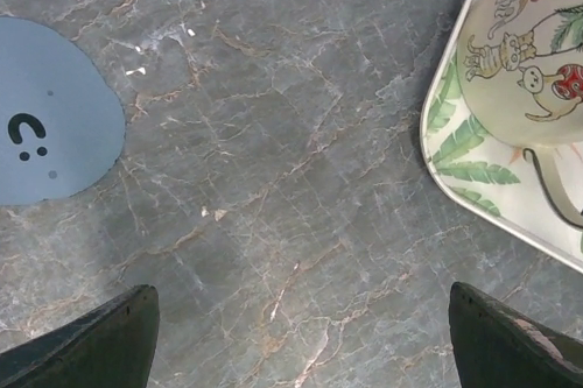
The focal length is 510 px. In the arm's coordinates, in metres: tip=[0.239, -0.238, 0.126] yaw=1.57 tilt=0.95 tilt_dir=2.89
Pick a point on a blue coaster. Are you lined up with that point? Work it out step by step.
Blue coaster: at (13, 110)
Going straight down, the gripper lands at: (229, 274)
Gap right in the image ~ -0.097 m
Gap up in the image ~ 0.077 m
Image right, in the arm's axes = (cos(yaw), sin(yaw)) = (cos(1.57), sin(1.57)) = (0.001, 1.000)
Image up, in the arm's axes = (-sin(yaw), cos(yaw)) = (-1.000, 0.001)
Move = gap right * image right + gap up * image up = -0.097 * (0.001, 1.000) + 0.077 * (-1.000, 0.001) = (-0.077, -0.097) m
New position = tip + move = (0.239, -0.238) + (-0.077, -0.097) = (0.162, -0.335) m
Length of the move = sqrt((-0.077)**2 + (-0.097)**2) = 0.124 m
Lined up (within 0.02 m)? 0.124 >= 0.02, so no
